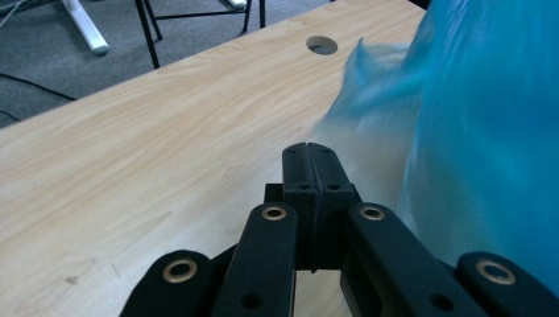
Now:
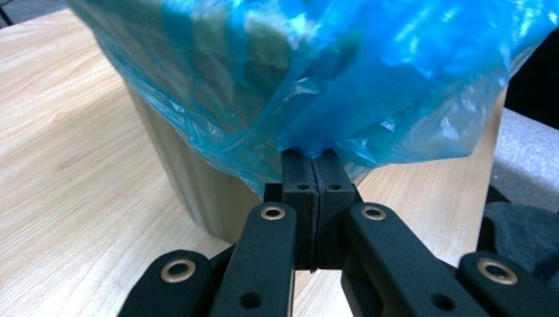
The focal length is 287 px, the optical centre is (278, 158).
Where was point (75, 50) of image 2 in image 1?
[240, 92]
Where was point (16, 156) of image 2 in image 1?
[196, 211]
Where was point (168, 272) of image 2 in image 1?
on the gripper
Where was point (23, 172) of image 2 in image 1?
[202, 231]
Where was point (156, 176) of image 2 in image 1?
hidden
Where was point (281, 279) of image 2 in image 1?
on the gripper
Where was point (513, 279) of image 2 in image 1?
on the gripper
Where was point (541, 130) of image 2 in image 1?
out of view
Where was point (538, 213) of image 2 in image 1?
out of view
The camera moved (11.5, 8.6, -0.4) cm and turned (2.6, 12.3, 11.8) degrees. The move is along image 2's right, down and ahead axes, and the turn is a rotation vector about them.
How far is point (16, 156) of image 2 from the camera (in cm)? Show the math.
Match in image 1: (196, 211)
Lens distortion: small
Without the rotation = (196, 211) rotated by (-2.6, -12.3, -11.8) degrees = (139, 254)
Parallax in x = 139 - 16 = 123 px
Pixels from centre = 139 - 278 = -139 px
Depth = (focal length * move right - pixels from centre * move ahead) / parallax = (287 * 11.5 - (-139) * (-0.4)) / 123 = (3300.5 - 55.6) / 123 = 3244.9 / 123 = 26.4 cm
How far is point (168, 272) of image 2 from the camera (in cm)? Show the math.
Match in image 1: it moves with the camera, so can't triangulate
Estimated depth ≈ 5.7 cm
